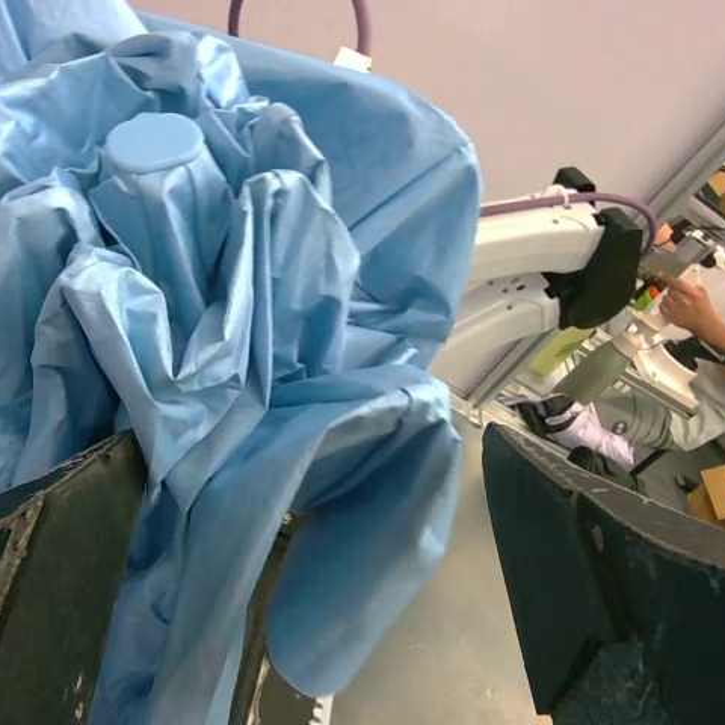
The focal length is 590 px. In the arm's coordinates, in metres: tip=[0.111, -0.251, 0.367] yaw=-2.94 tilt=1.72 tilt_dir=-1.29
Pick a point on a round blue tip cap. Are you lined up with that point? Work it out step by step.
Round blue tip cap: pixel (151, 142)
Going straight down, the gripper lands at: (312, 442)
Error right in the image ≈ -0.062 m
Error up in the image ≈ 0.041 m
Image right, in the arm's axes = (cos(yaw), sin(yaw)) = (cos(-2.94), sin(-2.94)) = (-0.980, -0.200)
Image up, in the arm's axes = (-sin(yaw), cos(yaw)) = (0.200, -0.980)
Move = error right × image right + error up × image up = -0.062 × (-0.980, -0.200) + 0.041 × (0.200, -0.980) = (0.069, -0.028) m
Target = tip + move = (0.111, -0.251) + (0.069, -0.028) = (0.180, -0.279) m
Length of the move = √(0.069² + (-0.028)²) = 0.074 m
Lined up (within 0.02 m)? 0.074 ≥ 0.02, so no
